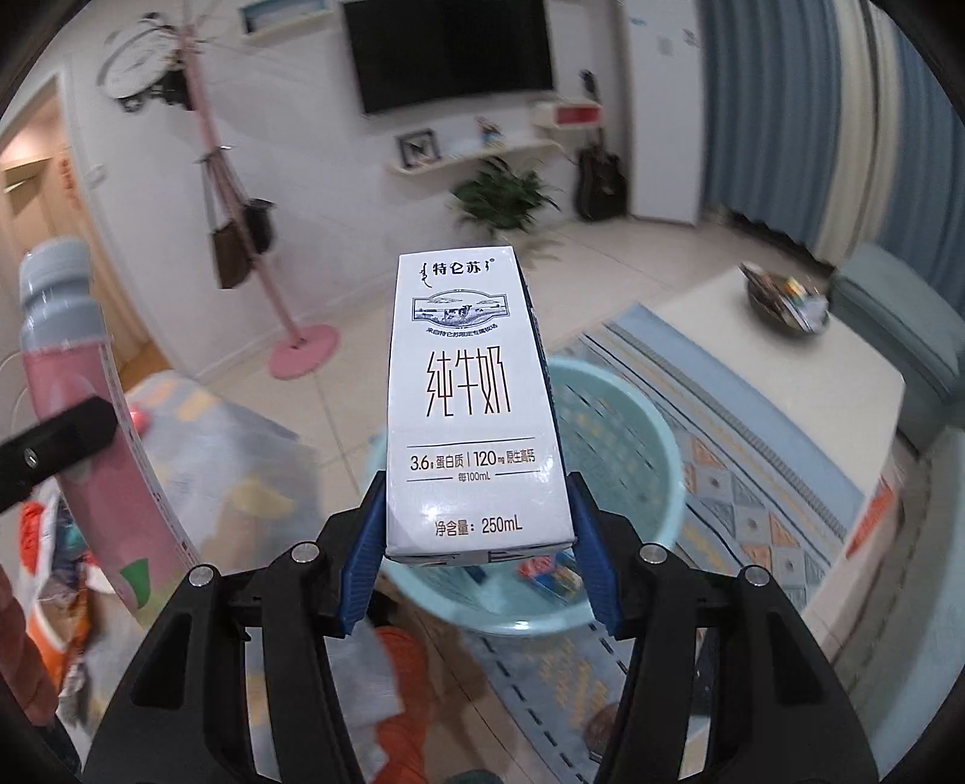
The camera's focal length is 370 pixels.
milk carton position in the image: (x=477, y=410)
